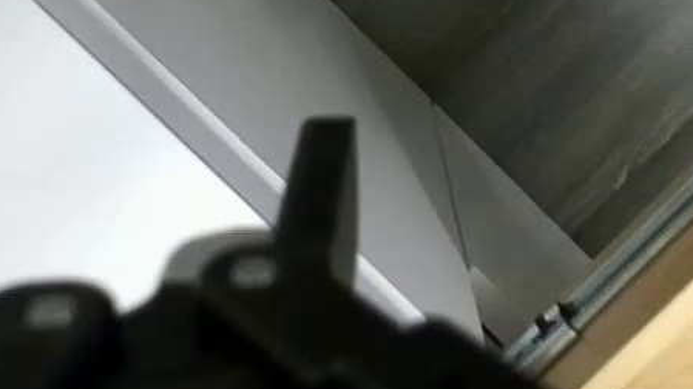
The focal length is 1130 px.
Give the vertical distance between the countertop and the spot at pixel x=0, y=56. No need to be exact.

0 cm.

